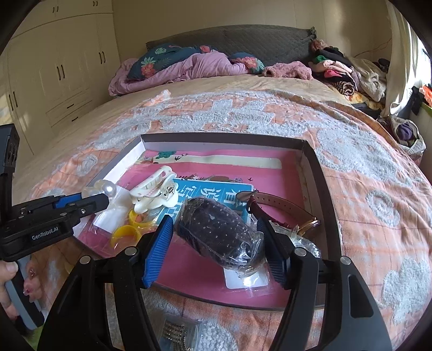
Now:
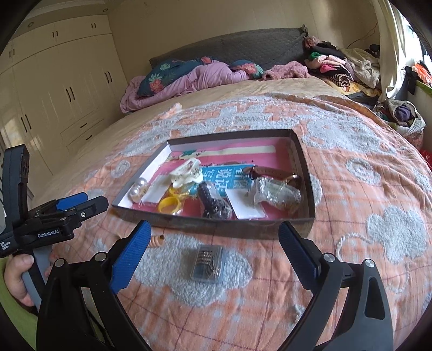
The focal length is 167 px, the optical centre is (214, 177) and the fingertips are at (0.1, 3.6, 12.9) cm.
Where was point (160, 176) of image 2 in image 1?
[122, 190]
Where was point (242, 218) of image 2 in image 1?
[235, 287]
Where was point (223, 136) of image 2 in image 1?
[213, 137]
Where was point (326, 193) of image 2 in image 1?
[347, 243]
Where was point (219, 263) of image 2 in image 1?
[193, 341]
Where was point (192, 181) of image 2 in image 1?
[162, 204]
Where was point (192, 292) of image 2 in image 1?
out of view
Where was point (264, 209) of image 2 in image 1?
[265, 273]
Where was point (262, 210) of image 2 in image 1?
[262, 274]
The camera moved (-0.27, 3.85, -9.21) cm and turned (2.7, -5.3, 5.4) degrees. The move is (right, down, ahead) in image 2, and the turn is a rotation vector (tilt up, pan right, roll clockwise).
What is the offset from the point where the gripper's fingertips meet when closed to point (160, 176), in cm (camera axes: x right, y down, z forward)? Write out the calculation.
Match in image 1: (122, 190)
Lens distortion: noticeable, but triangulation still works here
Corrected for the turn = (122, 190) rotated by (-2.7, 5.3, -5.4) degrees = (143, 205)
Parallax in y = 205 - 176 = 29 px
Pixels from centre = 205 - 177 = 28 px
Depth = (focal length * move down - pixels from centre * move ahead) / parallax = (167 * 3.85 - 28 * (-9.21)) / 29 = (642.95 - (-257.88)) / 29 = 900.83 / 29 = 31.1 cm
Right of the camera: about -10.5 cm
Down from the camera: about -0.1 cm
Offset = (right, down, depth) - fingertips = (-10.5, -0.1, 31.1) - (0.1, 3.6, 12.9) = (-10.6, -3.7, 18.2) cm
Between the fingers? no
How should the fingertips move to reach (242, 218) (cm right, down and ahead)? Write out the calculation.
Match in image 1: (235, 287)
Lens distortion: too large to triangulate
Estimated depth: about 19.2 cm
Right of the camera: about 3.4 cm
Down from the camera: about 4.9 cm
Offset = (right, down, depth) - fingertips = (3.4, 4.9, 19.2) - (0.1, 3.6, 12.9) = (3.3, 1.3, 6.3) cm
Between the fingers? no
